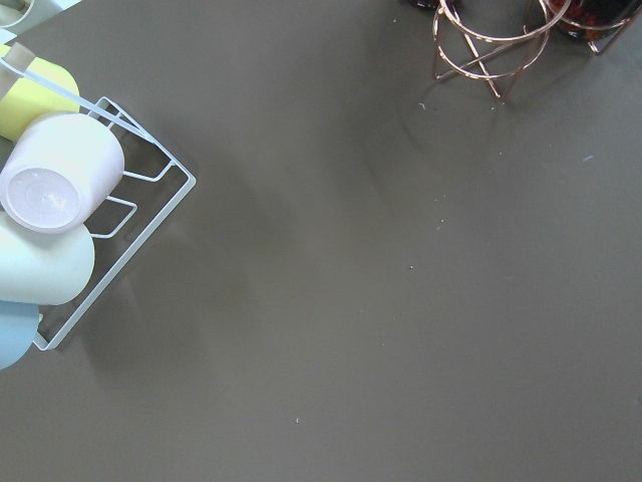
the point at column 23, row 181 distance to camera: 12 in
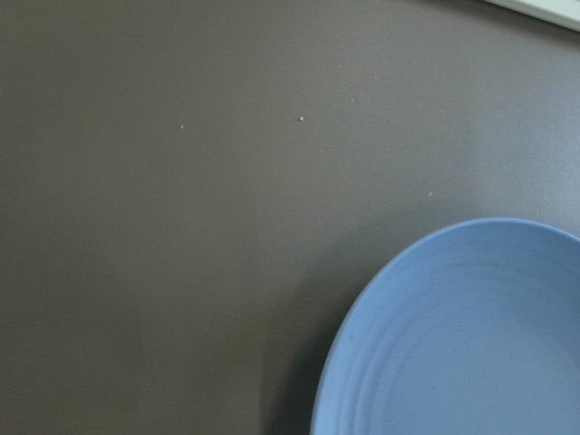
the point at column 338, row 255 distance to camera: 9 in
